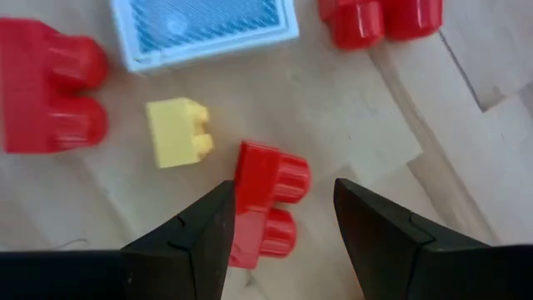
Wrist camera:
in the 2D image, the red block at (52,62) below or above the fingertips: Above
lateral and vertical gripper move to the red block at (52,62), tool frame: 0.113 m left; 0.049 m up
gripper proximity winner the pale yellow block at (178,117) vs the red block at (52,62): The pale yellow block
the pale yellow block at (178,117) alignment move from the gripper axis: 0.052 m left; 0.024 m up
